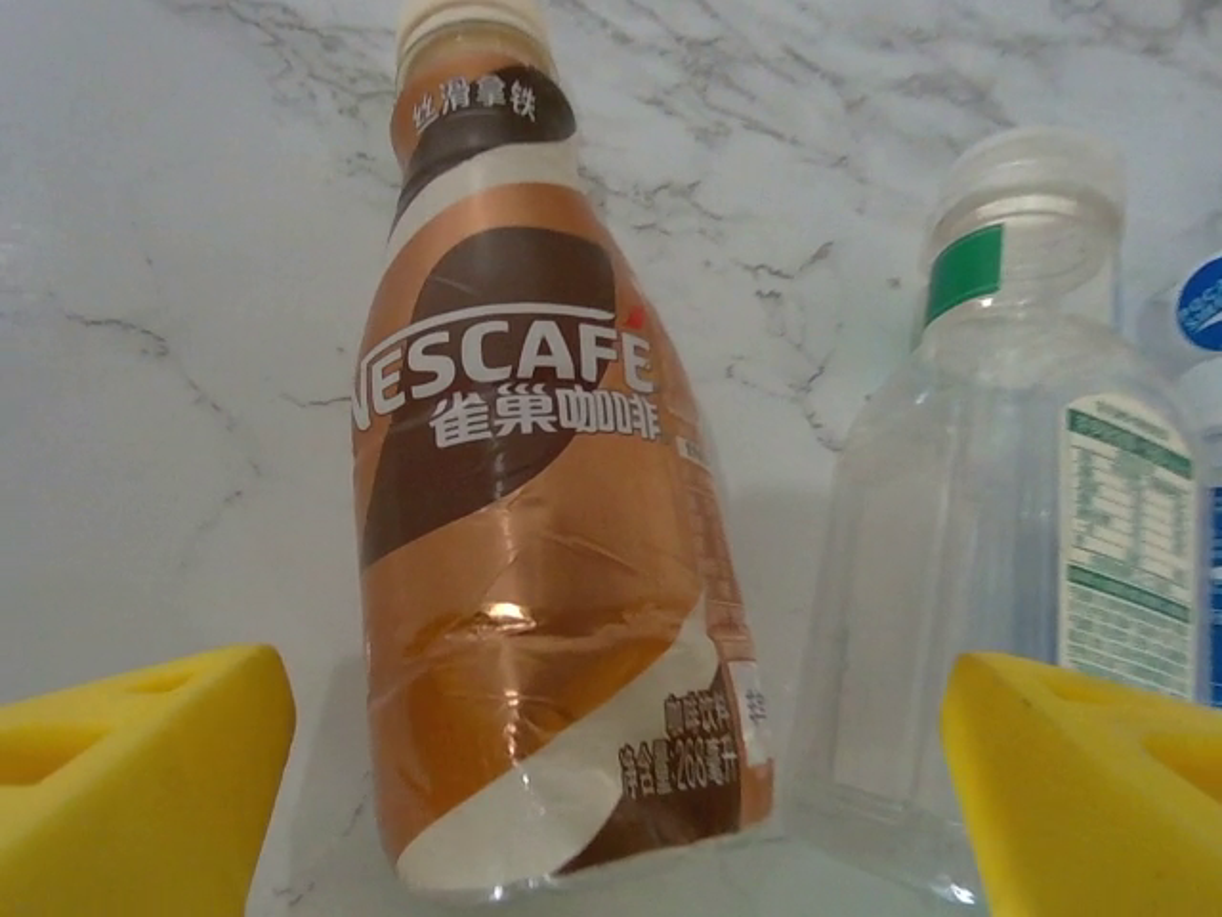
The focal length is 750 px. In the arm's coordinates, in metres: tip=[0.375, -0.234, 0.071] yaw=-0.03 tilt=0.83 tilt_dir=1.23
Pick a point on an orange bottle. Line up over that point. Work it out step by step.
Orange bottle: at (566, 702)
Going straight down, the gripper lands at: (616, 688)
Offset right in the image ≈ -0.008 m
Offset up in the image ≈ -0.002 m
Image right, in the arm's axes = (cos(yaw), sin(yaw)) = (cos(-0.03), sin(-0.03)) = (1.000, -0.030)
Image up, in the arm's axes = (-sin(yaw), cos(yaw)) = (0.030, 1.000)
Move = offset right × image right + offset up × image up = -0.008 × (1.000, -0.030) + (-0.002) × (0.030, 1.000) = (-0.008, -0.002) m
Target = tip + move = (0.375, -0.234) + (-0.008, -0.002) = (0.367, -0.236) m
Length of the move = √((-0.008)² + (-0.002)²) = 0.008 m
Already lined up (within 0.02 m)? 0.008 < 0.02, so yes
